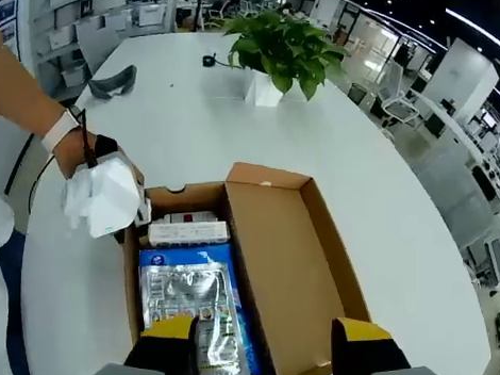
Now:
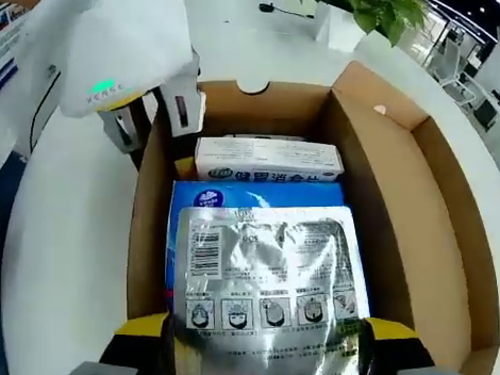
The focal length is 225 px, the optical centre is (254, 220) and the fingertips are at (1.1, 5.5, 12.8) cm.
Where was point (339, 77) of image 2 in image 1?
[230, 172]
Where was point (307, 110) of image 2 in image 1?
[212, 196]
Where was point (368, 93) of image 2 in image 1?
[253, 177]
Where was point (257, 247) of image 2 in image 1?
[179, 284]
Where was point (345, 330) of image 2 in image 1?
[223, 322]
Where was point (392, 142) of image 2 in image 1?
[273, 206]
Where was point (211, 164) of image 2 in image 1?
[157, 240]
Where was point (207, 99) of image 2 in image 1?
[152, 200]
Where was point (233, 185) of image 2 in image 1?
[169, 251]
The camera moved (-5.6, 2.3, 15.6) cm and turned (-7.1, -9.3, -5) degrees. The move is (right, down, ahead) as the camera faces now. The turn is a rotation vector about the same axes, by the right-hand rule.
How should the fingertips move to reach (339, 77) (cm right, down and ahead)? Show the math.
Same point in image 1: (230, 172)
Lens distortion: too large to triangulate
Depth by eye ≈ 17.2 cm
Right of the camera ≈ 8.2 cm
Down from the camera ≈ -13.7 cm
Offset = (right, down, depth) − fingertips = (8.2, -13.7, 17.2) − (1.1, 5.5, 12.8) = (7.1, -19.2, 4.4) cm
Between the fingers? no
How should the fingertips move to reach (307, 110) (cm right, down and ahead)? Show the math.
Same point in image 1: (212, 196)
Lens distortion: too large to triangulate
Depth by eye ≈ 20.0 cm
Right of the camera ≈ 5.3 cm
Down from the camera ≈ -11.0 cm
Offset = (right, down, depth) − fingertips = (5.3, -11.0, 20.0) − (1.1, 5.5, 12.8) = (4.2, -16.5, 7.2) cm
Between the fingers? no
